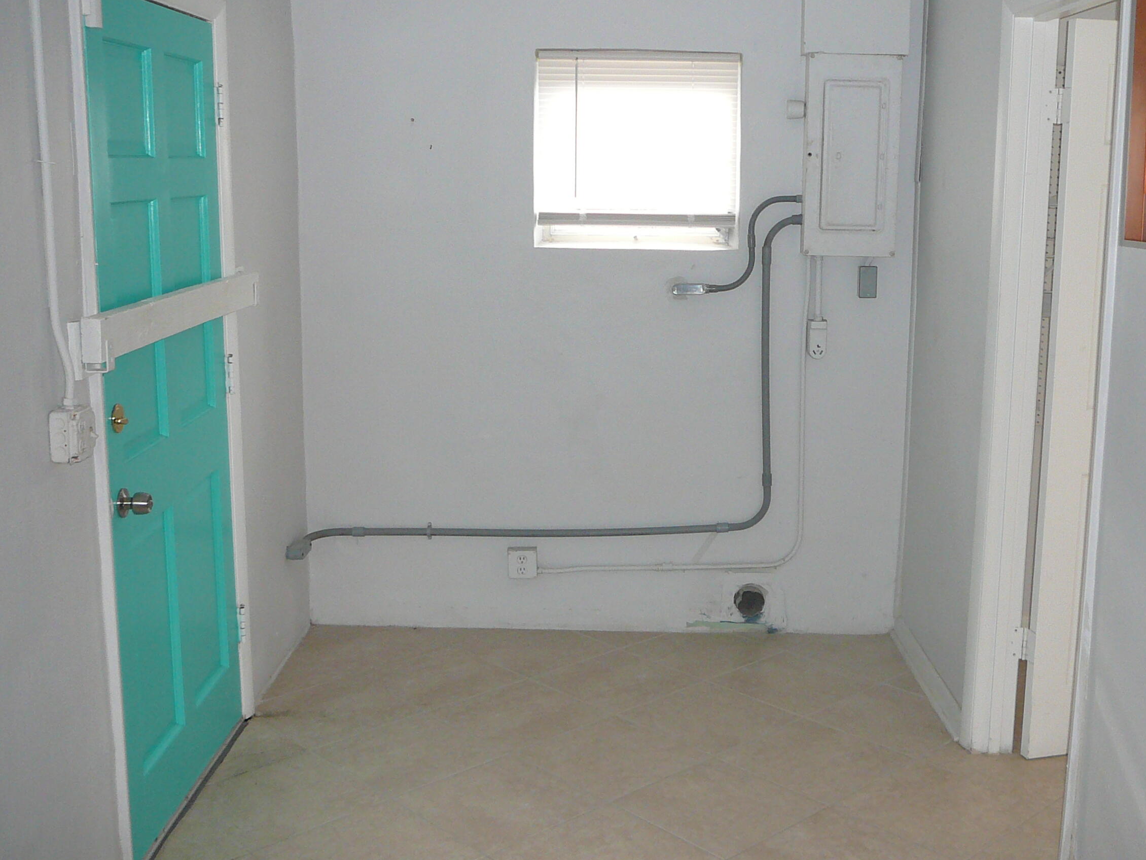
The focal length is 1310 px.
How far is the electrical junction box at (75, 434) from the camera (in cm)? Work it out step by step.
Edges: (72, 406), (72, 463)
Actual size: about 11.6 cm
Apparent size = 463 - 406 = 57 px
Depth = focal length * actual size / apparent size = 1310 * 11.6 / 57 = 266.6 cm
